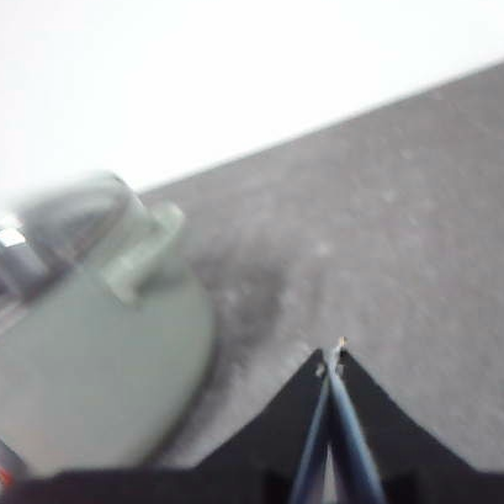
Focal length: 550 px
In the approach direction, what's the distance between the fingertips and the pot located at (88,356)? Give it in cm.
Approximately 15.2 cm.
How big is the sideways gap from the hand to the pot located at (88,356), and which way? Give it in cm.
13.3 cm left.
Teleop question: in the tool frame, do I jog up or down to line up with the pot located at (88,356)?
Down.
